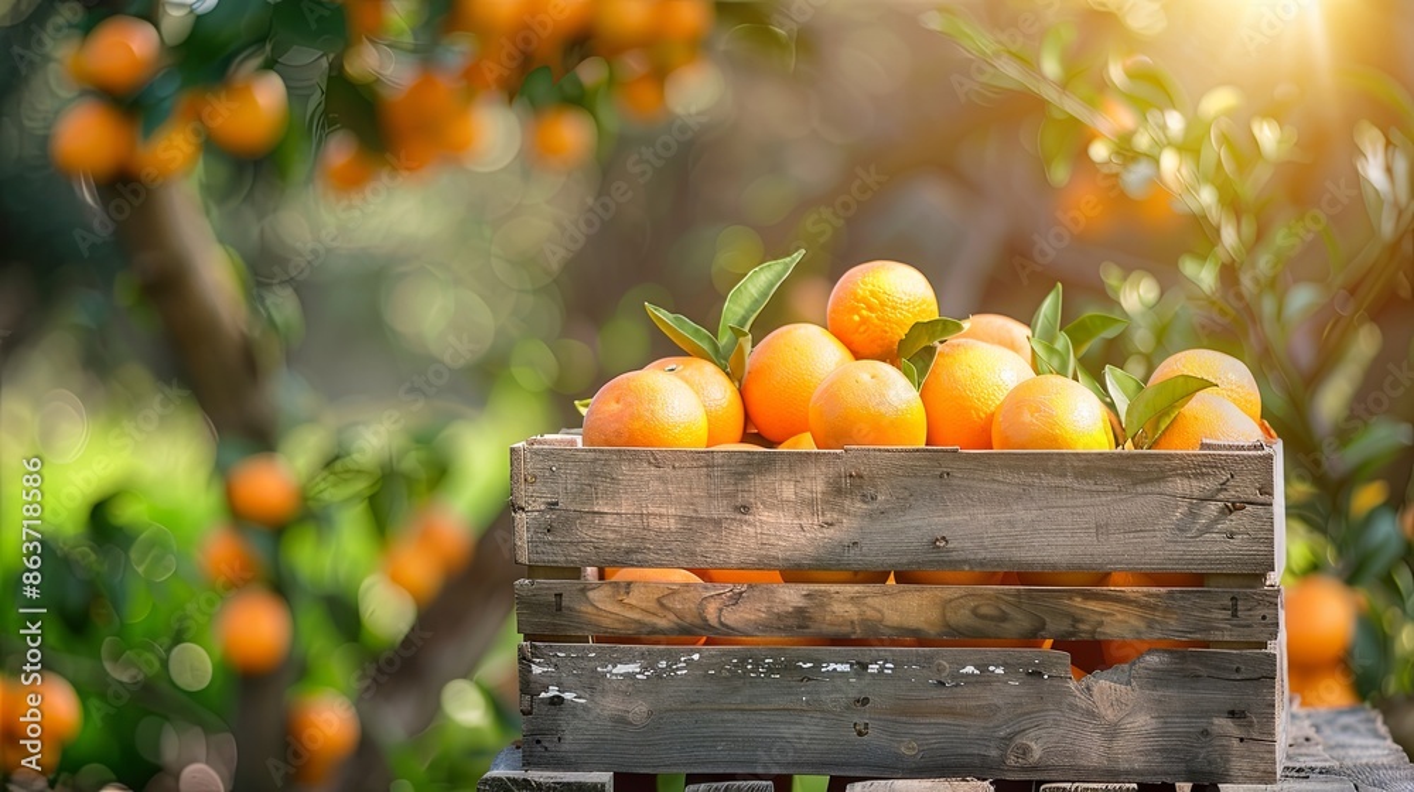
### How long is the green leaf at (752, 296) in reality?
7.6 centimetres

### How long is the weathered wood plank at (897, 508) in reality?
42.2 centimetres

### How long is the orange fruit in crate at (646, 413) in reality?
7.0 centimetres

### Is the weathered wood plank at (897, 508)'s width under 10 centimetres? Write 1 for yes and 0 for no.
1

